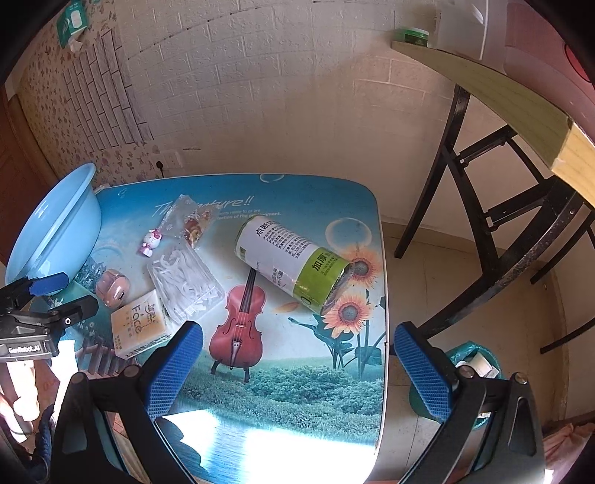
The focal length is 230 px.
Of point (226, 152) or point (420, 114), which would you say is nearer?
point (420, 114)

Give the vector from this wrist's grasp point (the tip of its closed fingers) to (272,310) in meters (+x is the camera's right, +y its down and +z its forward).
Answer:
(-0.024, 0.011, 0.065)

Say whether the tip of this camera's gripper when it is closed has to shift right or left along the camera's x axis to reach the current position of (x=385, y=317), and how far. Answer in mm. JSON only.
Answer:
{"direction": "right", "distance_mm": 75}

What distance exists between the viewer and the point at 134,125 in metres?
0.69

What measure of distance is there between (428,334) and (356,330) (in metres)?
0.34

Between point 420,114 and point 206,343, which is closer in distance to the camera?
point 206,343

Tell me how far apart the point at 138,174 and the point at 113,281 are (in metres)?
1.11

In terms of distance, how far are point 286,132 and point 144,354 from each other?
0.70 m

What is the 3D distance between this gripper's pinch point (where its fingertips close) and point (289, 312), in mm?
65

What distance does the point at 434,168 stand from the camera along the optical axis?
0.50m

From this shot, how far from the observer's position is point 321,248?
170mm

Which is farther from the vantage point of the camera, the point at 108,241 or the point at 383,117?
the point at 383,117

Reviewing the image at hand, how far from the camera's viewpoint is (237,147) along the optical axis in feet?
2.42

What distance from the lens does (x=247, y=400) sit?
0.15m

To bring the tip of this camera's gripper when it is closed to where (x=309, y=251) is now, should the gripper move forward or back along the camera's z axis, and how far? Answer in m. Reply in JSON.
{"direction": "forward", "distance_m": 0.037}

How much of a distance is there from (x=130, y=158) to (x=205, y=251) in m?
1.10

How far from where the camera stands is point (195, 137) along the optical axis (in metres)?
0.72

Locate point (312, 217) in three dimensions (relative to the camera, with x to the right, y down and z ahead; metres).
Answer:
(0.017, -0.043, 0.256)

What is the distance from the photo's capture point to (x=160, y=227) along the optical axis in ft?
0.77

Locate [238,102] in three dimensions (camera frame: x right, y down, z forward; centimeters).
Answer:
(-19.0, -48.4, 58.5)

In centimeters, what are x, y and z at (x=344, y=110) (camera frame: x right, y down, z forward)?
(13.2, -41.7, 54.7)

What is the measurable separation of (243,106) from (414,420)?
3.779ft

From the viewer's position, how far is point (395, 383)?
60.8 cm

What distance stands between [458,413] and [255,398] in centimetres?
14.8

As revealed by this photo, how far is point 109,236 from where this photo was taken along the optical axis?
26.6cm

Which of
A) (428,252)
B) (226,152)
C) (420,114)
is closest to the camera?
(420,114)

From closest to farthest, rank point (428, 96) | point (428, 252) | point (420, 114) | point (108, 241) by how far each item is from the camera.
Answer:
point (108, 241) < point (428, 96) < point (420, 114) < point (428, 252)
